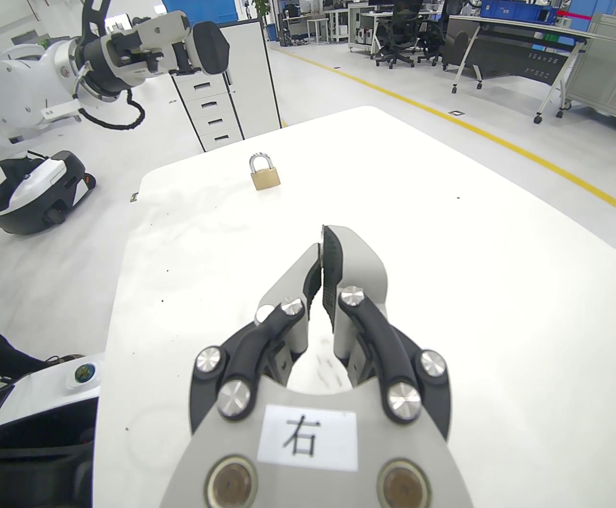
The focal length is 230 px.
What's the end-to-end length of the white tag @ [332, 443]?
approximately 1.0 inches
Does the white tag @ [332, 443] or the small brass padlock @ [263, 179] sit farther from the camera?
the small brass padlock
